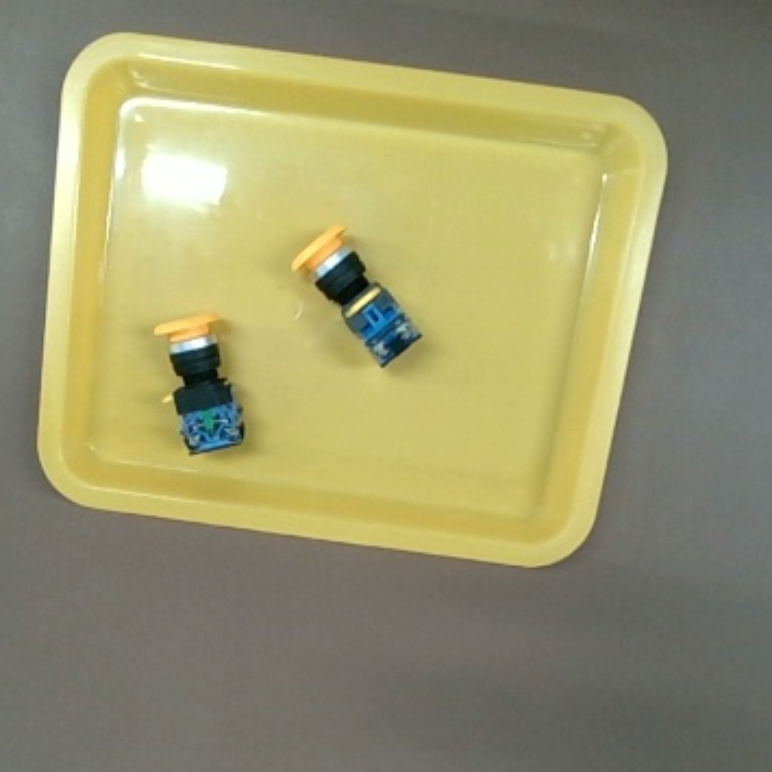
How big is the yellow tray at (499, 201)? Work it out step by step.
Physical size ≈ 33.7 cm
Edges: (51, 262), (628, 338)
Size in pixels = √((628 - 51)² + (338 - 262)²) = 582 px
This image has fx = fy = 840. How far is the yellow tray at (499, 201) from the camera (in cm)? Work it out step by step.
Distance = focal length · physical size / size in pixels = 840 · 33.7 / 582 = 48.6 cm
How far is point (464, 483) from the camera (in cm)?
52.4
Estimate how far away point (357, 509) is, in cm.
52.5
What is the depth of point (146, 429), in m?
0.526
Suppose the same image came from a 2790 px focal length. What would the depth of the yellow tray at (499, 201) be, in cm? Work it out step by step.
Distance = focal length · physical size / size in pixels = 2790 · 33.7 / 582 = 161.6 cm
